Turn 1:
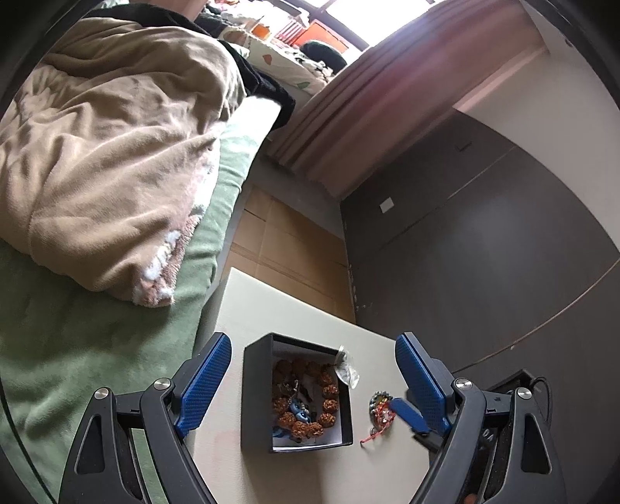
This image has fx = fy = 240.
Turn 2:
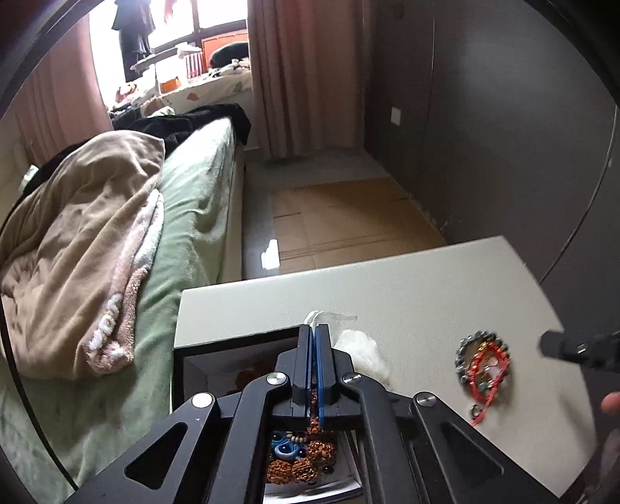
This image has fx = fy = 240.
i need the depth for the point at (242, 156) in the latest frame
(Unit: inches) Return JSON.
{"result_in": 45.1}
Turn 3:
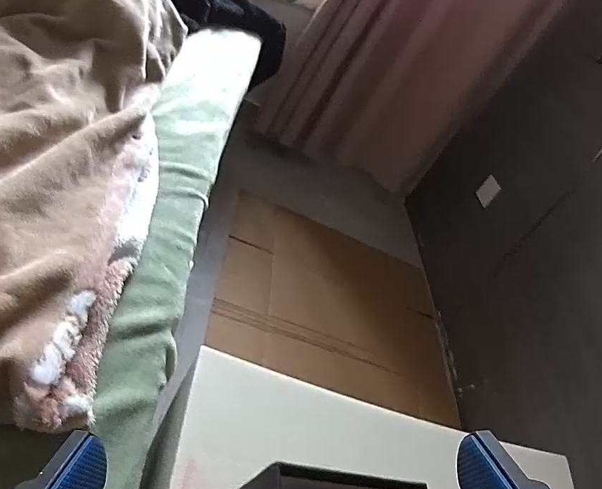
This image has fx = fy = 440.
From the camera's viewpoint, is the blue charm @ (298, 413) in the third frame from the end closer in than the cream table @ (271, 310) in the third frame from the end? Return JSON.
{"result": true}
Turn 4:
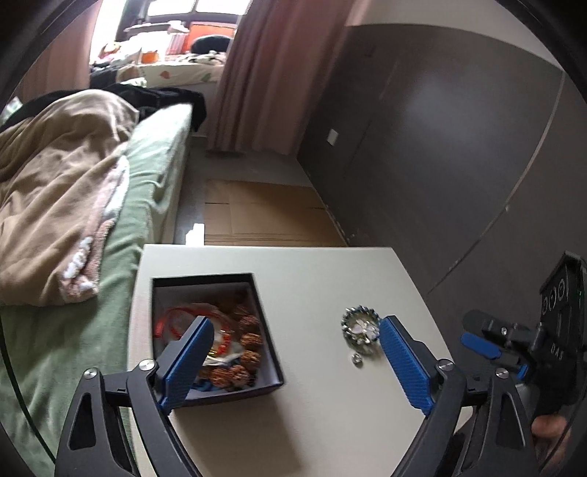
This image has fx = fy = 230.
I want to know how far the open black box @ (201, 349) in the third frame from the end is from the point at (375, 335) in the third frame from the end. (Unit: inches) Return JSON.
{"result_in": 5.6}
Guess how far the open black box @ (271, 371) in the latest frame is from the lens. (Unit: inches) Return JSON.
{"result_in": 7.0}
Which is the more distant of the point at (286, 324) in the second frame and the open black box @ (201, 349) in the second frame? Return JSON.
{"result": "point at (286, 324) in the second frame"}
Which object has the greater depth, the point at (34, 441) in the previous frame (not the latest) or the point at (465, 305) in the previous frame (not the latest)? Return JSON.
{"result": "point at (465, 305) in the previous frame (not the latest)"}
